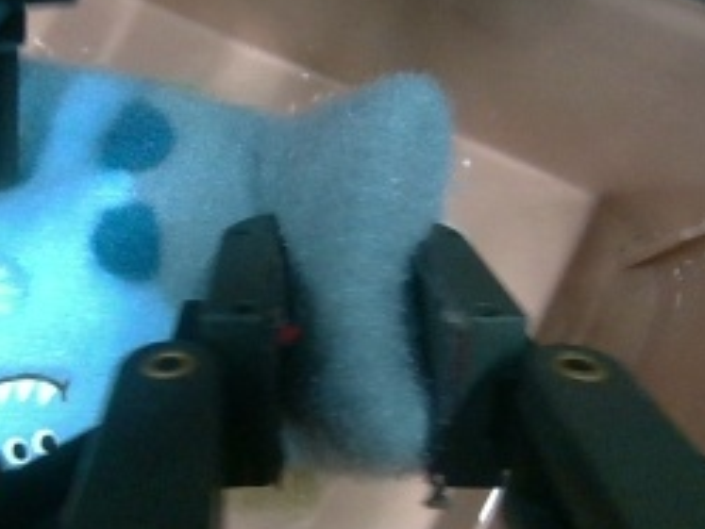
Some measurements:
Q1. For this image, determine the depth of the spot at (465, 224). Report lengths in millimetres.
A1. I'd say 165 millimetres.

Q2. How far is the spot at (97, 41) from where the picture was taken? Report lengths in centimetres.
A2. Its depth is about 18.5 centimetres.

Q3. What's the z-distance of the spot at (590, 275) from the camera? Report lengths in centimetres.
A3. I'd say 16.0 centimetres.

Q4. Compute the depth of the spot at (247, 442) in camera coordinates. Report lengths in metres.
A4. Depth: 0.073 metres.

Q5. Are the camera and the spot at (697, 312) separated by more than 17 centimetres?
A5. No

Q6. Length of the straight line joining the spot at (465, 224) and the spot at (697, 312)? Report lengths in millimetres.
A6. Roughly 55 millimetres.

